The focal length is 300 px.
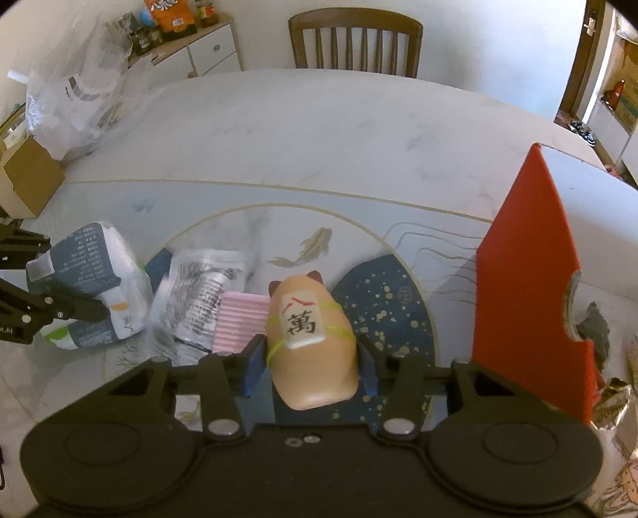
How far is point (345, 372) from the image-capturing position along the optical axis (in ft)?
0.412

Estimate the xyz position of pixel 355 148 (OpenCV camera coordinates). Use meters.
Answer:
(0.043, -0.128, 0.288)

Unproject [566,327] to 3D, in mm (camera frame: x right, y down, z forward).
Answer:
(93, 21, 79)

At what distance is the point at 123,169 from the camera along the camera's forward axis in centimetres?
32.0

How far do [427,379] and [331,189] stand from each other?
0.209m

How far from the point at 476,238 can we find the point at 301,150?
193mm

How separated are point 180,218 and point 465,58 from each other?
107.9 cm

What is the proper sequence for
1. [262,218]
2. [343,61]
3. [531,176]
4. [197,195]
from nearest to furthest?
[531,176], [262,218], [197,195], [343,61]

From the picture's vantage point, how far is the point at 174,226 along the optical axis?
253mm

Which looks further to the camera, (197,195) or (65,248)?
(197,195)

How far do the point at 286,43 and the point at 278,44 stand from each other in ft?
0.122

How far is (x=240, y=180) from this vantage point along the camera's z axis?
0.276 meters

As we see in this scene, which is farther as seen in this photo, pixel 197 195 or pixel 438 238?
pixel 197 195

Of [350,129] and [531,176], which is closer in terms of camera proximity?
[531,176]

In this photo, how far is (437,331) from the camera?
0.602ft

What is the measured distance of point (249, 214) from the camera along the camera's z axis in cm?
25.1

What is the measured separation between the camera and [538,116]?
33.1 centimetres

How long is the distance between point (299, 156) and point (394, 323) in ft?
0.634

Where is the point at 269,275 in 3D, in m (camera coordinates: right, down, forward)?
(-0.032, 0.002, 0.216)

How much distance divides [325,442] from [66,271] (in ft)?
0.698

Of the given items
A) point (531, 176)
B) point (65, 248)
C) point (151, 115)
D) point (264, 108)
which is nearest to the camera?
point (531, 176)

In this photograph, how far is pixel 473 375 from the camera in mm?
74

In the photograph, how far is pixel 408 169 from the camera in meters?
0.267
